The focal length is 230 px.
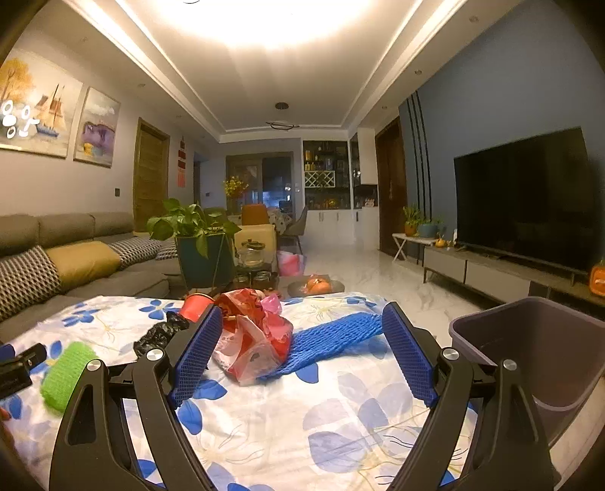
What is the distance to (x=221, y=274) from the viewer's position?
0.643 meters

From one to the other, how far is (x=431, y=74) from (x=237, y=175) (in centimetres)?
418.7

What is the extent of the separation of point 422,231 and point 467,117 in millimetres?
1351

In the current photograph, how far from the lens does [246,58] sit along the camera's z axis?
204.1cm

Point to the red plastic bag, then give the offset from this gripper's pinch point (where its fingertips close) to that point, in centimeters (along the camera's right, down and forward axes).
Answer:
(257, 335), offset (-5.0, 6.1, 11.4)

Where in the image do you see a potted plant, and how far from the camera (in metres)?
(200, 241), 0.535 metres

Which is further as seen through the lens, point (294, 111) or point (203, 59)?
point (294, 111)

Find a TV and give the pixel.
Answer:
[525,196]

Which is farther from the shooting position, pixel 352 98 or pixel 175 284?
pixel 352 98

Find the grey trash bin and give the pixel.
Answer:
[540, 347]

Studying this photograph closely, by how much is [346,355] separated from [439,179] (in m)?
2.710

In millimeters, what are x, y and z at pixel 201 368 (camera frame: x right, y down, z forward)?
(-41, 49, 80)

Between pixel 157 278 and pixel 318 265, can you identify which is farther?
pixel 318 265

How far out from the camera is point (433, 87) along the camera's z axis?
196.5 centimetres

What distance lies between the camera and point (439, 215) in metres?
2.372

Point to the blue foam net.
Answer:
[333,335]

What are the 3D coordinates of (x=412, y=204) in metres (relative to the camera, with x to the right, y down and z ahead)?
(1.563, -0.608, 3.013)

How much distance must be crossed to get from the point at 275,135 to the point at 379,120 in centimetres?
217.4

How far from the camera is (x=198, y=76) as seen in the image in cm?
223.5

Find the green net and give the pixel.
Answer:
(65, 373)

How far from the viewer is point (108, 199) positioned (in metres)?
1.789

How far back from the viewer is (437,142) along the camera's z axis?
2.179m

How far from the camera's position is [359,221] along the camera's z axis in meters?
4.604
